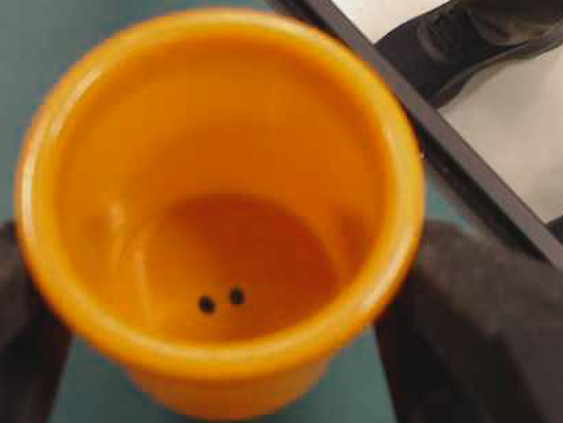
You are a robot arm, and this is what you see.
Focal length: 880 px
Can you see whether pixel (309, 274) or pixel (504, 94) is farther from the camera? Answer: Pixel (504, 94)
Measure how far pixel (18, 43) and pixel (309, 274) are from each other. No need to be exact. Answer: 105mm
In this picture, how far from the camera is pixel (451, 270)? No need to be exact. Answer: 109mm
